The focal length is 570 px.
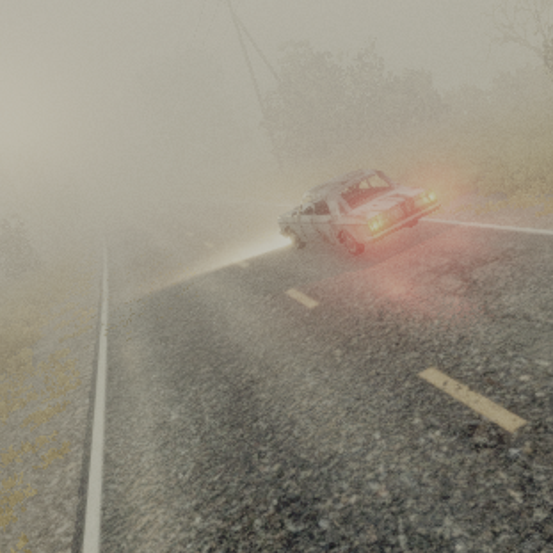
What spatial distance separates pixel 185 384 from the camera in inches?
336

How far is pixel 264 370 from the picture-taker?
777 cm

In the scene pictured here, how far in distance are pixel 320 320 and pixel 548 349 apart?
3732 mm

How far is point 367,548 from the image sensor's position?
13.6 ft

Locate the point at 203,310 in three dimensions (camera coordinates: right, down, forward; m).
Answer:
(-1.44, 0.64, 11.89)

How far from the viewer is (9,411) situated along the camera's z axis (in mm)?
11537

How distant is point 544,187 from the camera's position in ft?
36.2

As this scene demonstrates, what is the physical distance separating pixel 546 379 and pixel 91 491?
16.6 ft

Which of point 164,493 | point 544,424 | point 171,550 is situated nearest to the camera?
point 544,424

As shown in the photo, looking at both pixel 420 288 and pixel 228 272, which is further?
pixel 228 272

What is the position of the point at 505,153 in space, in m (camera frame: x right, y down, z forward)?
(6.44, -3.45, 15.17)

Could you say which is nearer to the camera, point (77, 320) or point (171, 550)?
point (171, 550)

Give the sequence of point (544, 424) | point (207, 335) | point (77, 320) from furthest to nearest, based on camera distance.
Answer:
point (77, 320)
point (207, 335)
point (544, 424)

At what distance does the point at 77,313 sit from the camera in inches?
714

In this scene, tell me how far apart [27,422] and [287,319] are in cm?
490

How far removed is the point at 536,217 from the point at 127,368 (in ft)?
25.7

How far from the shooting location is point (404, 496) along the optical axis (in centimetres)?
444

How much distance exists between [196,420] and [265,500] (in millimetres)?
2286

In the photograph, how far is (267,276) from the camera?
1236cm

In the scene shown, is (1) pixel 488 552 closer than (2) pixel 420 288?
Yes
